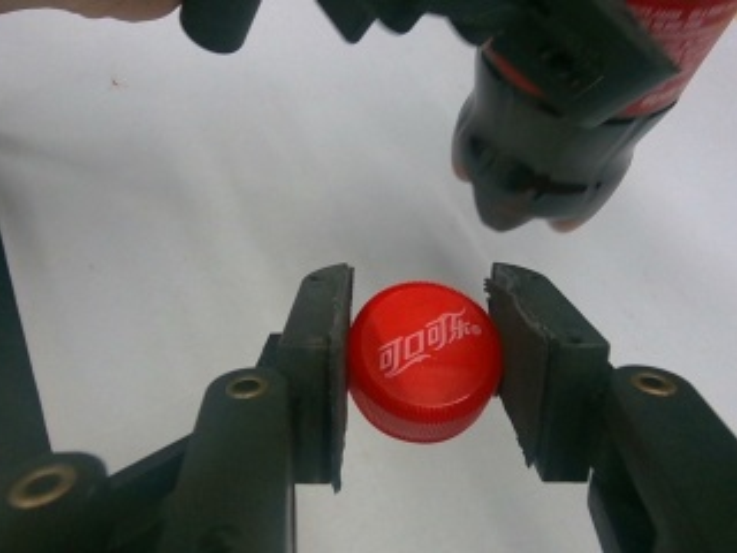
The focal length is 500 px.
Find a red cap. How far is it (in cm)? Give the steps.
Location: (420, 360)
Endpoints: (424, 282), (424, 441)
Apparent span = 441 − 282 = 159 px
Physical span ≈ 3.1 cm
Distance = focal length × physical span ÷ apparent span = 500 × 3.1 ÷ 159 = 9.7 cm
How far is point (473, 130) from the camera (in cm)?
17.1
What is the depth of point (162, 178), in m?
0.28
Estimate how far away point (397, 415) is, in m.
0.09
